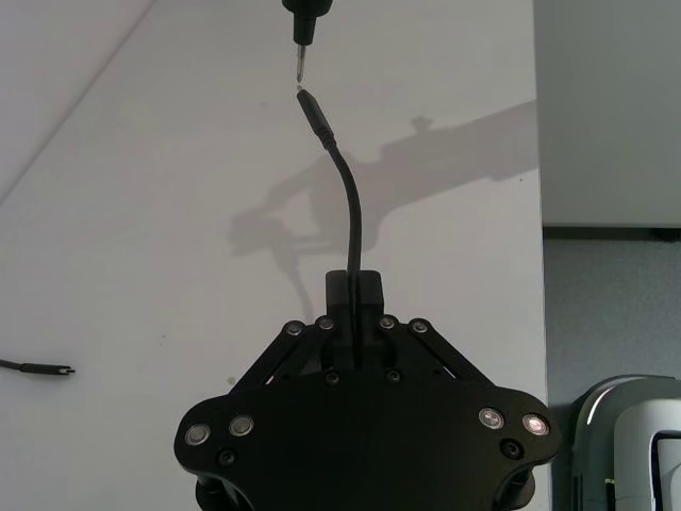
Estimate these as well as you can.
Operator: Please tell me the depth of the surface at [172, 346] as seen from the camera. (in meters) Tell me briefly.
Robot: Roughly 0.291 m from the viewpoint.
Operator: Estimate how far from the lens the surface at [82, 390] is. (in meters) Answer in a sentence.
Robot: It's about 0.286 m away.
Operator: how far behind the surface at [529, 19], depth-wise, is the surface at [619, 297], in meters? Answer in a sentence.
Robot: The surface at [619, 297] is 0.695 m farther back.
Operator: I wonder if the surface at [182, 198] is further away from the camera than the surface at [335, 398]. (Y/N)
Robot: Y.
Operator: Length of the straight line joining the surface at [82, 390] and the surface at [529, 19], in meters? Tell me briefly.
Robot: ~0.524 m
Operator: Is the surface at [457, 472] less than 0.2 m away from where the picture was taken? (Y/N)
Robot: Y.
